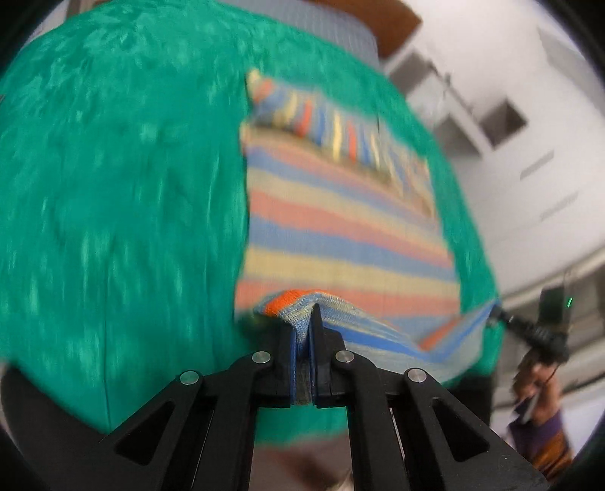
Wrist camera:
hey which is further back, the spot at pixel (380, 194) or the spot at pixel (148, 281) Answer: the spot at pixel (380, 194)
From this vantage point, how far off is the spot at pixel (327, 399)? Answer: about 6.2 centimeters
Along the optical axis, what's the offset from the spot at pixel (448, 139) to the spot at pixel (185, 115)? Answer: about -189.3 centimeters
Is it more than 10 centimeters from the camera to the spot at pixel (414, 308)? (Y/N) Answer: Y
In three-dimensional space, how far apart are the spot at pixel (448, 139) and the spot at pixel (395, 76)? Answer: about 115.0 centimeters
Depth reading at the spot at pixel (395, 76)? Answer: about 145.6 centimeters
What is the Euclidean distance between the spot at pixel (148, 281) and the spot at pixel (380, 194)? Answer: about 31.8 centimeters
